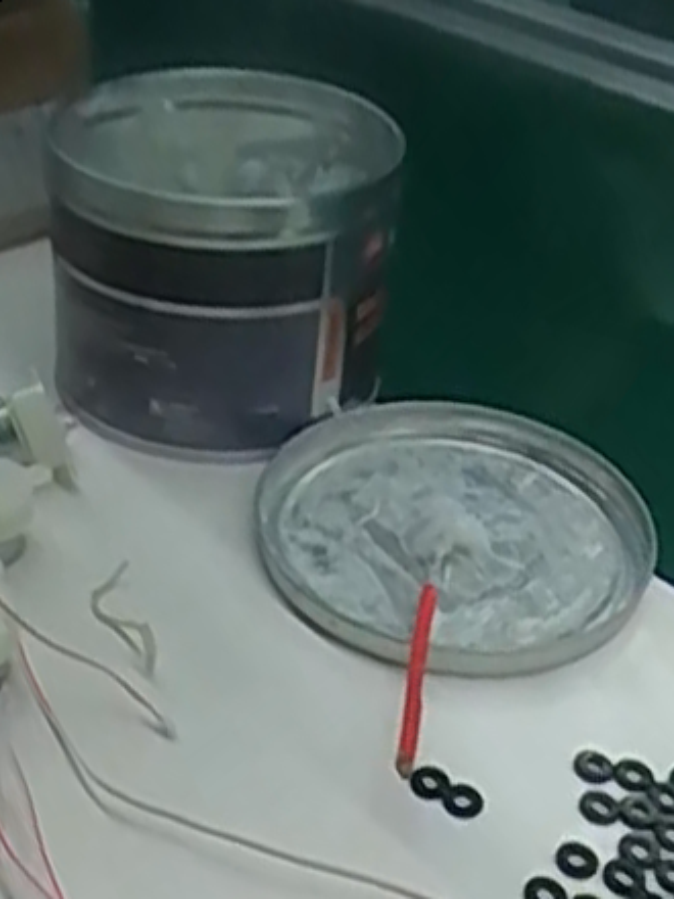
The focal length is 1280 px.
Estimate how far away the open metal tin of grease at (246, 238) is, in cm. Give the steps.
Edges: (224, 69), (224, 458)
Physical size ≈ 15.3 cm
Size in pixels = 458 - 69 = 389 px
Distance = focal length × physical size / size in pixels = 1280 × 15.3 / 389 = 50.3 cm
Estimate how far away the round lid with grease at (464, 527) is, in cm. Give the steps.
Edges: (255, 539), (657, 539)
Physical size ≈ 13.7 cm
Size in pixels = 657 - 255 = 402 px
Distance = focal length × physical size / size in pixels = 1280 × 13.7 / 402 = 43.6 cm
